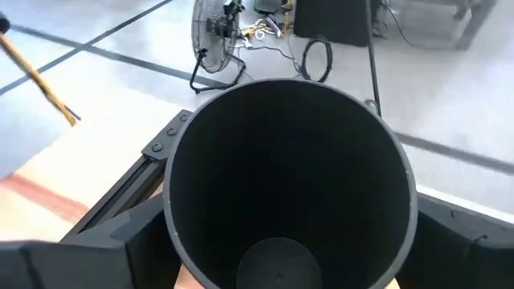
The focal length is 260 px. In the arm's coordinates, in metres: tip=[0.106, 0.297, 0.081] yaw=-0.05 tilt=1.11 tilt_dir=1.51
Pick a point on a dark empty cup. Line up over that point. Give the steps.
Dark empty cup: at (290, 181)
Going straight down, the gripper lands at: (271, 257)
Gap right in the picture ≈ 0.006 m
Gap up in the picture ≈ 0.018 m
Picture right, in the arm's axes = (cos(yaw), sin(yaw)) = (cos(-0.05), sin(-0.05)) = (0.999, -0.050)
Picture up, in the arm's axes = (-sin(yaw), cos(yaw)) = (0.050, 0.999)
Move = gap right · picture right + gap up · picture up = 0.006 · (0.999, -0.050) + 0.018 · (0.050, 0.999) = (0.007, 0.018) m
Target = tip + move = (0.106, 0.297) + (0.007, 0.018) = (0.113, 0.315) m
Distance to move = √(0.007² + 0.018²) = 0.019 m
Already lined up (within 0.02 m)? 0.019 < 0.02, so yes
